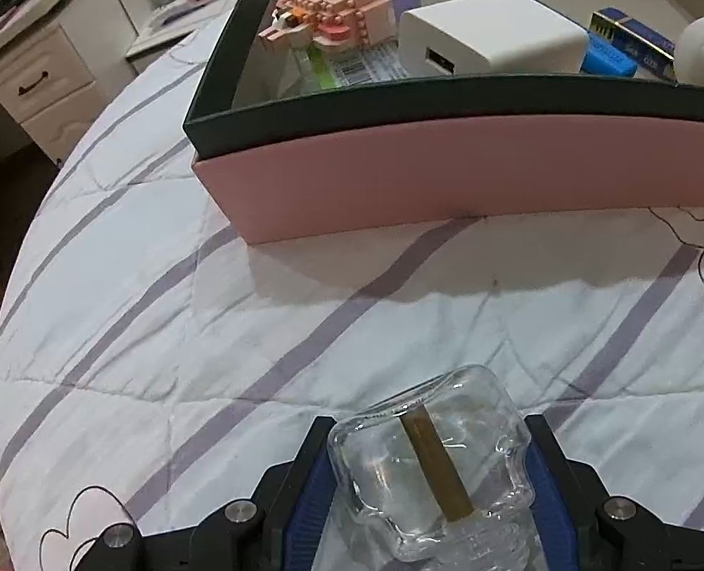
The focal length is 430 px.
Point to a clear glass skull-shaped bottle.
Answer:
(436,486)

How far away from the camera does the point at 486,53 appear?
9.9 cm

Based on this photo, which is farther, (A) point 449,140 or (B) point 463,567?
(A) point 449,140

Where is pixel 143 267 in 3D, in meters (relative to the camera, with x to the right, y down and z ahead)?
(-0.084, -0.008, 0.160)

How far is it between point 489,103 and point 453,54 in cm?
2.1

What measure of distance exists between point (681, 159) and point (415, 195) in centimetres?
9.1

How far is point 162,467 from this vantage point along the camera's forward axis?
0.122 m

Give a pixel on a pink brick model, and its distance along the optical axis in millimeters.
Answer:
(337, 5), 126 millimeters

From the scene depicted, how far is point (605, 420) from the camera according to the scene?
0.104 metres

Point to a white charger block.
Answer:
(496, 33)

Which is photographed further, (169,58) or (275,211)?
(169,58)

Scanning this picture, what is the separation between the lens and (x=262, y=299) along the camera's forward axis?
14.3 cm

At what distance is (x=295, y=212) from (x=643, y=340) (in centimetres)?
11.9

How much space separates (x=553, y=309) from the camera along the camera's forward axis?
123 millimetres

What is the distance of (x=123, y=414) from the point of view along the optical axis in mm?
133

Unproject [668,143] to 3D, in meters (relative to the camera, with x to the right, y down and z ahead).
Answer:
(0.095, -0.047, 0.103)

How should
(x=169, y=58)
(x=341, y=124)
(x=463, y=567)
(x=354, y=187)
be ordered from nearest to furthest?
(x=463, y=567)
(x=341, y=124)
(x=354, y=187)
(x=169, y=58)

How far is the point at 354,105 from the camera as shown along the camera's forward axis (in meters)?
0.104

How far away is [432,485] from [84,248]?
0.178 m

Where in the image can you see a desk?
[13, 64]

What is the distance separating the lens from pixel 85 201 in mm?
191
